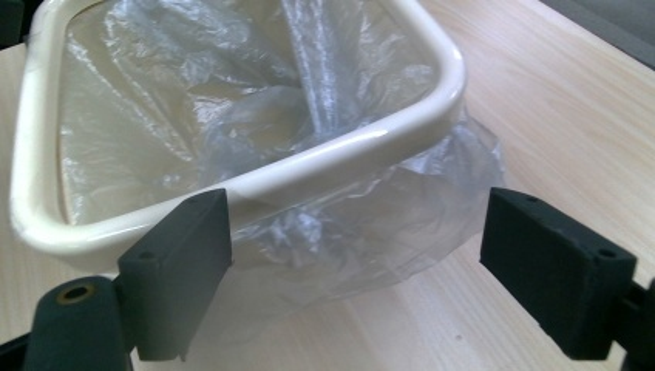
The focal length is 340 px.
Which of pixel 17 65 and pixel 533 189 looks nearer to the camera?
pixel 533 189

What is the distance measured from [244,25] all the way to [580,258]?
0.662 feet

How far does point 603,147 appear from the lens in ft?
0.941

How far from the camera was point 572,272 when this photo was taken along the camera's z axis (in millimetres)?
70

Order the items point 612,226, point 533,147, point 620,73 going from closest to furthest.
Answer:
point 612,226, point 533,147, point 620,73

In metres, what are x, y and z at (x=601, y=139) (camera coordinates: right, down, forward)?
(0.239, -0.039, 0.290)

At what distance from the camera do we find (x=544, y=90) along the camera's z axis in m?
0.320

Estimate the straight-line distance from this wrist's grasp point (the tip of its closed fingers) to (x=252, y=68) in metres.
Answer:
0.139

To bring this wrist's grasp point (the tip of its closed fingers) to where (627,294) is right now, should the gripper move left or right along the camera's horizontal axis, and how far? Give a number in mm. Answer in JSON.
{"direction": "right", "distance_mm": 52}

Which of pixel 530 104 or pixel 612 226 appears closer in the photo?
pixel 612 226

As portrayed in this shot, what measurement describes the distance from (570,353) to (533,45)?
14.59 inches

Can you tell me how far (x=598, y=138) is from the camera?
291 millimetres

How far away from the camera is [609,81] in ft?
1.054

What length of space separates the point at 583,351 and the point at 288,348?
0.616 feet

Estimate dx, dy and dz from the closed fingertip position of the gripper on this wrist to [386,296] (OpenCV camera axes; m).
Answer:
(0.034, 0.072, 0.125)

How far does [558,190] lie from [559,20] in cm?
21.8

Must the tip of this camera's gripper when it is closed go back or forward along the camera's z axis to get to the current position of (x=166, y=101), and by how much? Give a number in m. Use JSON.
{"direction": "forward", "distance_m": 0.078}

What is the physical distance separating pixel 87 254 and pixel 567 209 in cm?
30.7

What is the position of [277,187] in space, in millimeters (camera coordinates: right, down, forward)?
(-14, 1, 97)

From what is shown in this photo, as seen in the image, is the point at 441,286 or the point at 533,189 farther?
the point at 533,189

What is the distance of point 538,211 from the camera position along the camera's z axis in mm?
83

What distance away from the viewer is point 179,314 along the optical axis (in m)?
0.069

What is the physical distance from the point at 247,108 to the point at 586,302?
185 millimetres

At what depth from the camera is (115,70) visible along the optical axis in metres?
0.177

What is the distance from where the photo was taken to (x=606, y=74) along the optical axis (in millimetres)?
325

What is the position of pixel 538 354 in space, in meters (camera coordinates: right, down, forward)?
(0.136, 0.109, 0.215)

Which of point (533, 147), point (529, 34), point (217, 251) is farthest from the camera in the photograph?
point (529, 34)
